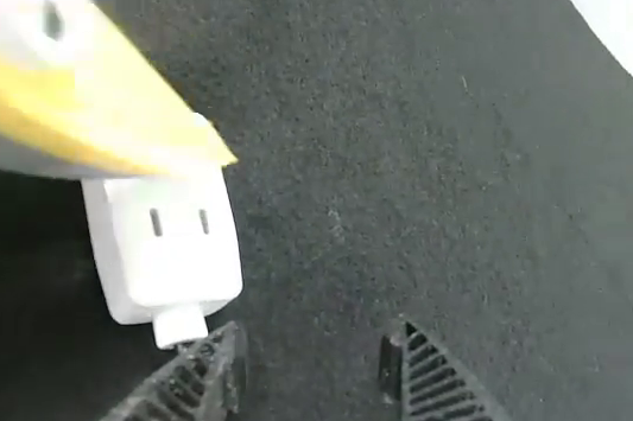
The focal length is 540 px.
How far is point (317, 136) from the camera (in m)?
0.19
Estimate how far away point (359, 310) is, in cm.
17.1
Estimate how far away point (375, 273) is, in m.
0.18
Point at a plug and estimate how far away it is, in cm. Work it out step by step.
Location: (162, 230)
Edge pixels: (98, 268), (237, 244)
Size in pixels = √((237 − 98)² + (268 − 244)²) = 141 px
Physical size ≈ 3.2 cm
Depth = focal length × physical size / size in pixels = 540 × 3.2 / 141 = 12.3 cm
